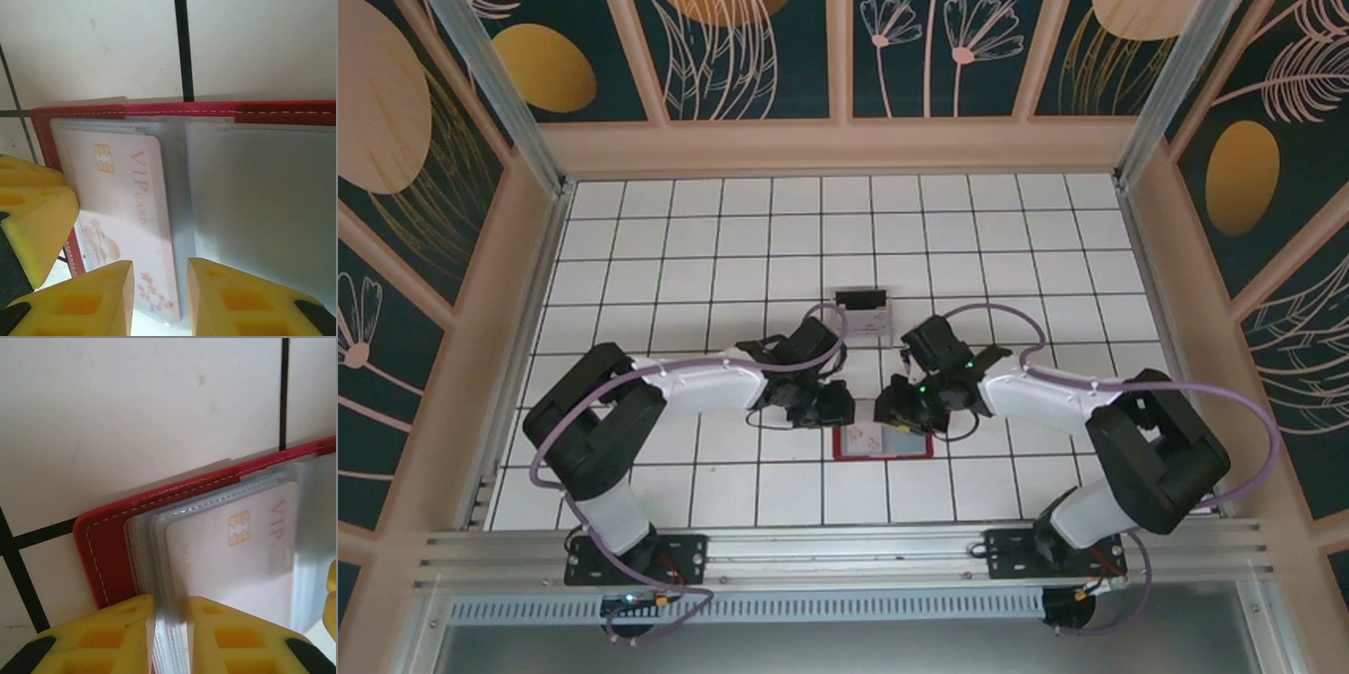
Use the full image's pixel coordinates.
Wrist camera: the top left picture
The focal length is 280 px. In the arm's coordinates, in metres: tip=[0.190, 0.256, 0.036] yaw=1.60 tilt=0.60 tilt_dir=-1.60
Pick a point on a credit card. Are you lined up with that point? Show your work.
Credit card: at (130, 204)
Going straight down, the gripper lands at: (182, 248)
Offset right in the image ≈ -0.023 m
Offset up in the image ≈ 0.013 m
Image right, in the arm's axes = (cos(yaw), sin(yaw)) = (cos(1.60), sin(1.60)) = (-0.029, 1.000)
Image up, in the arm's axes = (-sin(yaw), cos(yaw)) = (-1.000, -0.029)
Move = offset right × image right + offset up × image up = -0.023 × (-0.029, 1.000) + 0.013 × (-1.000, -0.029) = (-0.012, -0.023) m
Goal = tip + move = (0.190, 0.256) + (-0.012, -0.023) = (0.178, 0.233) m
Length of the move = √((-0.012)² + (-0.023)²) = 0.026 m
Lined up (within 0.02 m)? 0.026 ≥ 0.02, so no
